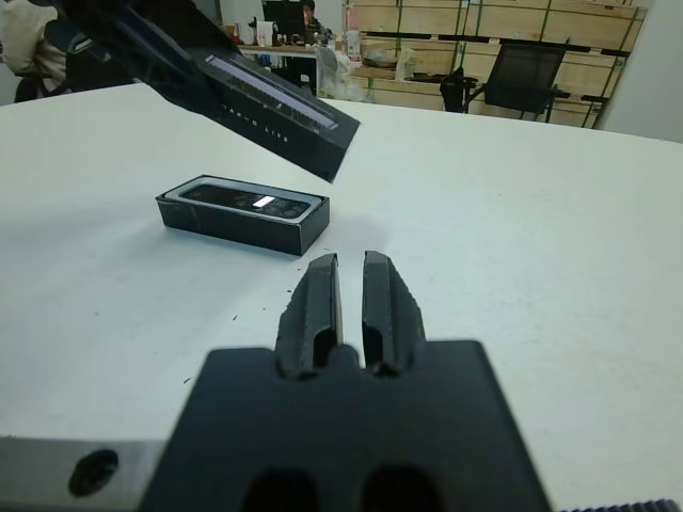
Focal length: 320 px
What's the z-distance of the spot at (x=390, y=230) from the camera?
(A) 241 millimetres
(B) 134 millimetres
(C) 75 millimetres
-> (A) 241 millimetres
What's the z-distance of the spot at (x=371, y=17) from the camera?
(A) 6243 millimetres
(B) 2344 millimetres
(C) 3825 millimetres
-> (B) 2344 millimetres
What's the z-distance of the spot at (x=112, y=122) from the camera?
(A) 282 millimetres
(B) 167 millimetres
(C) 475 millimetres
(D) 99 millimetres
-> (C) 475 millimetres
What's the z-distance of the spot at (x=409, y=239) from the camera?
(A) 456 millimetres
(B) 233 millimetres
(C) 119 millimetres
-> (B) 233 millimetres
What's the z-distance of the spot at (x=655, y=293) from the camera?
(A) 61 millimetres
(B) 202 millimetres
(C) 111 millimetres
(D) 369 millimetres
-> (B) 202 millimetres
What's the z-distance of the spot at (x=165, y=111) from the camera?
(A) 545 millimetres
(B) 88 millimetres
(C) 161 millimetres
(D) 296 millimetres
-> (A) 545 millimetres
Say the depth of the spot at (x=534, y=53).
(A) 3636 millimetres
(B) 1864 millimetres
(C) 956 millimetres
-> (B) 1864 millimetres
